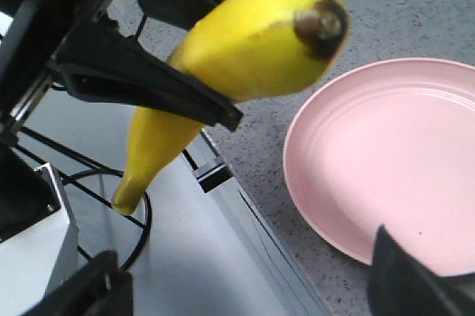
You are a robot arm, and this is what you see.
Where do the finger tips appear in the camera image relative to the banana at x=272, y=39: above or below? In the camera image, the finger tips are below the banana at x=272, y=39.
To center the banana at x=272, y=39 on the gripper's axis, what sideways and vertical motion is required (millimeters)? 7 millimetres right and 57 millimetres up.
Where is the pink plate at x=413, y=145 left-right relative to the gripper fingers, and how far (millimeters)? Approximately 139 millimetres right.
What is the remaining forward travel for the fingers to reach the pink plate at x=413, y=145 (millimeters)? I'd say 250 millimetres.
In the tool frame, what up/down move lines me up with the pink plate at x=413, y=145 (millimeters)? You'd move 49 millimetres down.
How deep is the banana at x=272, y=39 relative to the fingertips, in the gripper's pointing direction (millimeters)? Roughly 38 millimetres.
